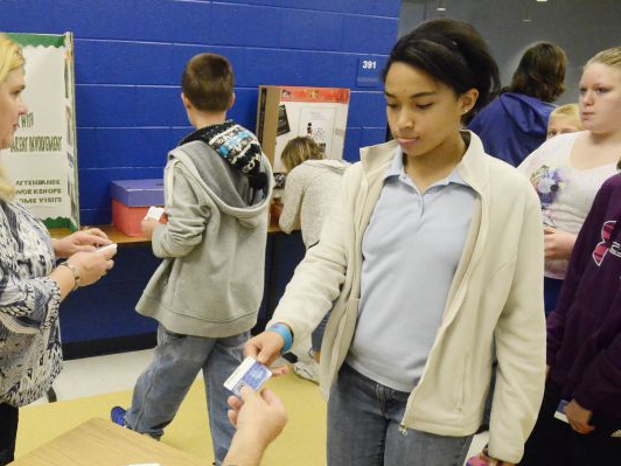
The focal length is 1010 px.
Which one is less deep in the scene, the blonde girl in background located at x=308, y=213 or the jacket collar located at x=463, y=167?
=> the jacket collar
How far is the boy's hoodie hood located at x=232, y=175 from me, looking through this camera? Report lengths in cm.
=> 311.0 cm
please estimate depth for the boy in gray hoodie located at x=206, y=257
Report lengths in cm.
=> 313.1 cm
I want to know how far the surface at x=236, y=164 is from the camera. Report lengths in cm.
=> 306.5 cm
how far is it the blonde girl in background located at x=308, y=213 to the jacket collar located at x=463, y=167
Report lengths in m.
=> 1.780 m
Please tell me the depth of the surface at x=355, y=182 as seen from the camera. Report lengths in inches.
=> 92.3 in
